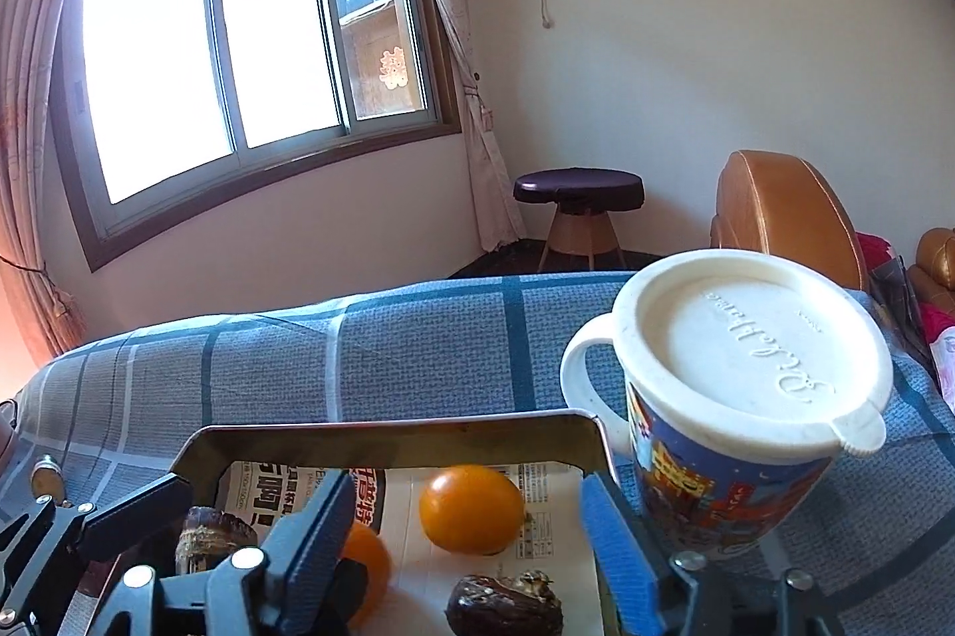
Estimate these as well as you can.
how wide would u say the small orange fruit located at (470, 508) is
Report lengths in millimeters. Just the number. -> 41
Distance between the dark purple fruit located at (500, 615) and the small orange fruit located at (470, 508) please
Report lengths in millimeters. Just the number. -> 46
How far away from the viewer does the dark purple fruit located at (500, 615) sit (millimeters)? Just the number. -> 108
